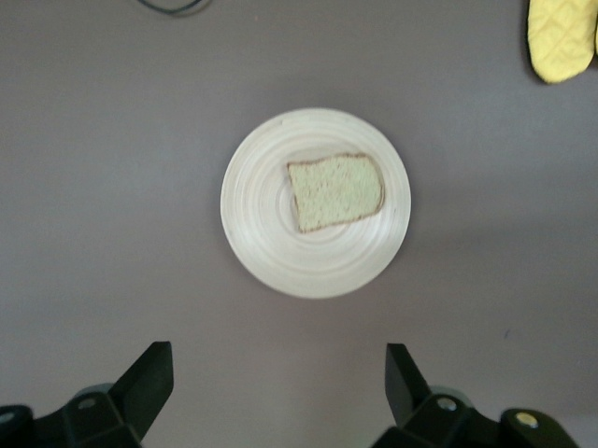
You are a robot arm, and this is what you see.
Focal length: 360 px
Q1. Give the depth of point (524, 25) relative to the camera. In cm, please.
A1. 56.0

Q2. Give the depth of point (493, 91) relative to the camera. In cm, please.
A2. 57.6

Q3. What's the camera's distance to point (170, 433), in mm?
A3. 685

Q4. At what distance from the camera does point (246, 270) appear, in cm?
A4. 63.6

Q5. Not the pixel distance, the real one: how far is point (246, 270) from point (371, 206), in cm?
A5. 24.2

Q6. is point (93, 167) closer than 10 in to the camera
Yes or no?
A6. no

